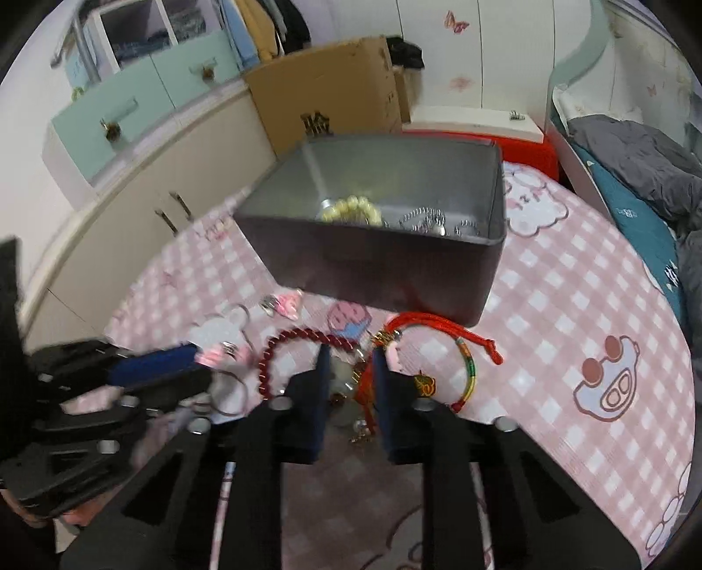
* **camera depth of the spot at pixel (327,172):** 20.4 cm
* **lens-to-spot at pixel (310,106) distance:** 73.5 cm
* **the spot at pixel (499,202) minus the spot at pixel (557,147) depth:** -76.8 cm
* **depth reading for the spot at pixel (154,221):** 56.0 cm
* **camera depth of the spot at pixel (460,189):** 17.1 cm
